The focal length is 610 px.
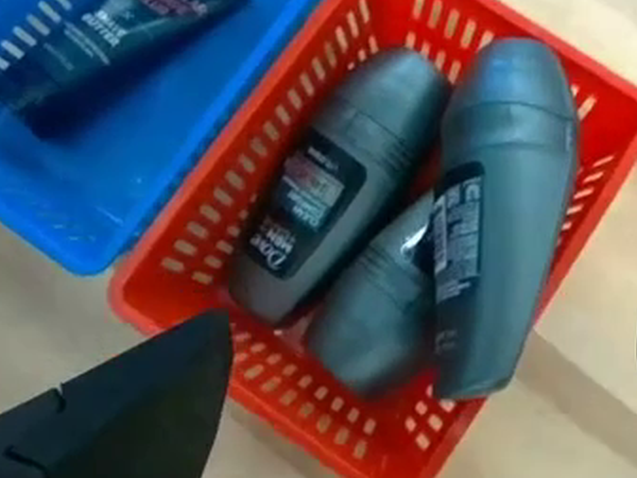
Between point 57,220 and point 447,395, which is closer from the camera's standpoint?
point 447,395

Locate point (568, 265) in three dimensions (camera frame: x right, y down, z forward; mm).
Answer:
(76, 8, 181)

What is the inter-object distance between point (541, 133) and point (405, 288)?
6.4 cm

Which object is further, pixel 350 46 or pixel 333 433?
pixel 350 46

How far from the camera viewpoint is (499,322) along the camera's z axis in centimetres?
15.5

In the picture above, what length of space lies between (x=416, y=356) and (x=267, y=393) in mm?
49

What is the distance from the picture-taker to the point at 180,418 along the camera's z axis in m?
0.088

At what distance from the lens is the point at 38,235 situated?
19.8 centimetres

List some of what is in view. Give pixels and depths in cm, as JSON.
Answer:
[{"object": "red basket", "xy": [585, 89], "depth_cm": 18.8}]

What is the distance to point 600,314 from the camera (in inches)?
9.08

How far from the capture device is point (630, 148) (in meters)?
0.180

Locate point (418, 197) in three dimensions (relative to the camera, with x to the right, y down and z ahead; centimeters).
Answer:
(3.5, -1.4, 21.1)

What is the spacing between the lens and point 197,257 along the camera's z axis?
0.737 feet

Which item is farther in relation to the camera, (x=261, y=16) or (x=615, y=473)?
(x=261, y=16)

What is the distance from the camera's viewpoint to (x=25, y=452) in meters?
0.064

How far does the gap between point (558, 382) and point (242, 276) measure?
126 mm

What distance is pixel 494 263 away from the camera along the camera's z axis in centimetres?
15.9
